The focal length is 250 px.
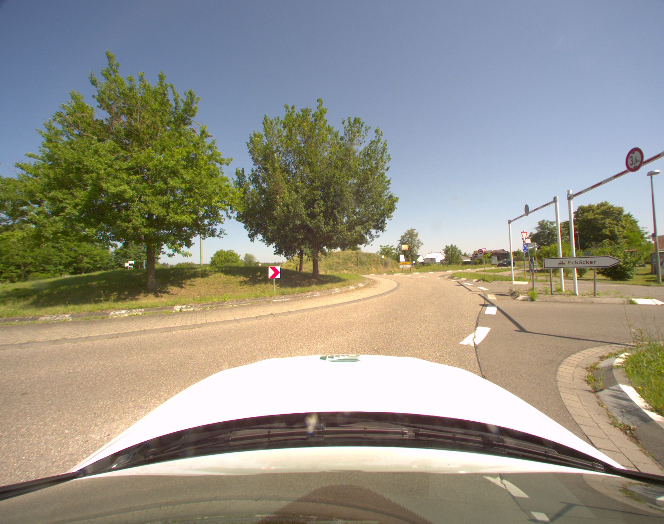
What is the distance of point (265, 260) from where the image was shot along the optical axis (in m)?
10.6

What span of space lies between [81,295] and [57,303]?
69 cm

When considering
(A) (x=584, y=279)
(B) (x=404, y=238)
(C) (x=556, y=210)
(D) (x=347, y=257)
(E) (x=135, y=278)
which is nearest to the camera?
(C) (x=556, y=210)

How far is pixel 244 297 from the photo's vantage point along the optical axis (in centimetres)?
904

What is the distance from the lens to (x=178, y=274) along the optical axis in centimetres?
1298

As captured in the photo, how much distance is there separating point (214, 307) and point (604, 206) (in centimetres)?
6524

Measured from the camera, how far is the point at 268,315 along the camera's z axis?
7115 millimetres

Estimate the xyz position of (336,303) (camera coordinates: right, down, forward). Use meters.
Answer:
(-0.01, 1.51, 8.77)

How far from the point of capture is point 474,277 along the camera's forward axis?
18129mm

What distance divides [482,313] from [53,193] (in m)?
12.8

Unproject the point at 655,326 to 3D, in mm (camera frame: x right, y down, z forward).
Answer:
(6938, 1418, 5405)

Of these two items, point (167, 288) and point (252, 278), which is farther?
point (252, 278)

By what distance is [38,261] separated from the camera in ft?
99.3

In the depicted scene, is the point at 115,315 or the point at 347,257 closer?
the point at 115,315

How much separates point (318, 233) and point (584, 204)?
60796mm

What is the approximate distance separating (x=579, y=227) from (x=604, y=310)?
55.8 meters

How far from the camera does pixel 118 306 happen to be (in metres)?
7.65

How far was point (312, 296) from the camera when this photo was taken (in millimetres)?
10501

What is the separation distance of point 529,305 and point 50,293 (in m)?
17.9

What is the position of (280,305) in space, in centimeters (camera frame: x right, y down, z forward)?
(-190, 150, 838)

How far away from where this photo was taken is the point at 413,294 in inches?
445

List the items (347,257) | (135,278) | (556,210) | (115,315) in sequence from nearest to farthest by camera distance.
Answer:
(115,315)
(556,210)
(135,278)
(347,257)

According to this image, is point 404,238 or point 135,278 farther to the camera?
point 404,238
